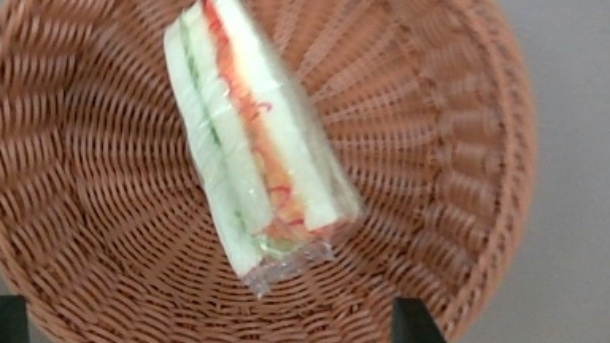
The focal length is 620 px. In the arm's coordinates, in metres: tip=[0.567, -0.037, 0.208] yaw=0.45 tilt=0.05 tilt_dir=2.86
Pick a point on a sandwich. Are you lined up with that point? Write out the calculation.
Sandwich: pixel (254, 132)
Spot straight below the gripper: (238, 207)
Error right in the image ~ 0.006 m
Error up in the image ~ 0.028 m
Image right, in the arm's axes = (cos(yaw), sin(yaw)) = (cos(0.45), sin(0.45)) = (0.900, 0.435)
Image up, in the arm's axes = (-sin(yaw), cos(yaw)) = (-0.435, 0.900)
Move = error right * image right + error up * image up = 0.006 * (0.900, 0.435) + 0.028 * (-0.435, 0.900) = (-0.007, 0.028) m
Goal = tip + move = (0.567, -0.037) + (-0.007, 0.028) = (0.560, -0.009) m
Distance to move = sqrt((-0.007)**2 + 0.028**2) = 0.029 m
Lined up (within 0.02 m)? 0.029 >= 0.02, so no
